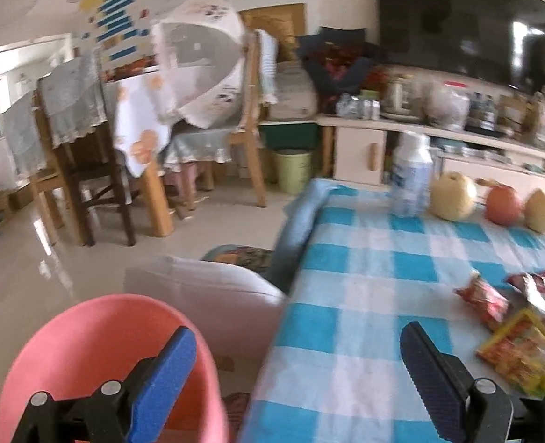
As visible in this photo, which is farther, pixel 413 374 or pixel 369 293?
pixel 369 293

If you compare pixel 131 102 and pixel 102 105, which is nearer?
pixel 102 105

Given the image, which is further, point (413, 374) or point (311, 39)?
point (311, 39)

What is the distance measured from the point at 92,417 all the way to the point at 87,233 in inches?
62.60

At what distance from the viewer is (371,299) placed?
0.900 ft

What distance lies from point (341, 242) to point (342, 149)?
110.2cm

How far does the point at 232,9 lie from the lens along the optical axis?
3.396 feet

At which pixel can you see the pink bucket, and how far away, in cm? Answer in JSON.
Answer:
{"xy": [82, 357], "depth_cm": 21.5}

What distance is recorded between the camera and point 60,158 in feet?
3.617

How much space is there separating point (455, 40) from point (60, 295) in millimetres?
2375

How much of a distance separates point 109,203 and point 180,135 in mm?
495

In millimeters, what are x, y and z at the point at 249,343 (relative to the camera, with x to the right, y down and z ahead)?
(-28, 138, 307)

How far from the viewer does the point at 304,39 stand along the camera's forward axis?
1295mm

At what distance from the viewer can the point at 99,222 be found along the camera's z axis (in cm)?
160.4

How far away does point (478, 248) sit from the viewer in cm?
33.1

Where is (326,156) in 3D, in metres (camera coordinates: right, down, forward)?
(0.272, -0.342, 1.447)

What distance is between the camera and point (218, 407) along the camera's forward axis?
0.489 feet

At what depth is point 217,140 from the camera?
132.3 centimetres

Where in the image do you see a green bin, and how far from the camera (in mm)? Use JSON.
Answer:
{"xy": [293, 170], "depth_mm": 1544}

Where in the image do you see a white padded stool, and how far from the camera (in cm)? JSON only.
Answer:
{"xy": [204, 287], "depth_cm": 31.3}
